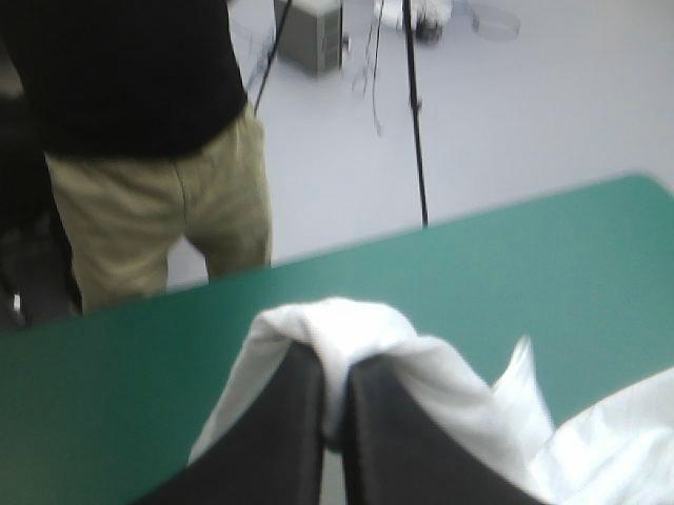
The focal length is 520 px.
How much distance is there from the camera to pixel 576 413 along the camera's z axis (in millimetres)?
561

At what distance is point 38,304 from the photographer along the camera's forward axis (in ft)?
4.627

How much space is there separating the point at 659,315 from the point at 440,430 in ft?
2.280

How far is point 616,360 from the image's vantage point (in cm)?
60.6

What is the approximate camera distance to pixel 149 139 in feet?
2.097

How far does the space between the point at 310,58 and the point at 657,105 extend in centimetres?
152.8

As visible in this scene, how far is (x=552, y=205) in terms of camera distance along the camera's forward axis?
30.93 inches

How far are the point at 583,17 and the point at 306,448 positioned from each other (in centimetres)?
322.1

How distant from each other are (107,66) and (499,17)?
2.691m

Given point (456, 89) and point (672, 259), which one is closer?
point (672, 259)

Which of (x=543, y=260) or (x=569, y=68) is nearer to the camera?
(x=543, y=260)

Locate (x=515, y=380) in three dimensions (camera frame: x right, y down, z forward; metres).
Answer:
(0.202, 0.171, 0.581)

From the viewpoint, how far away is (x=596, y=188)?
0.809m

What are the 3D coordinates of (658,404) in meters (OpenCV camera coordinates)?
(0.329, 0.180, 0.531)

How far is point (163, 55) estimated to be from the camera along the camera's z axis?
568 millimetres

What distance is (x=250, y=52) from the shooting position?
7.681 feet

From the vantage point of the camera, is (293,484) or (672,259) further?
(672,259)

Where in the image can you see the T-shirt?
(348,326)
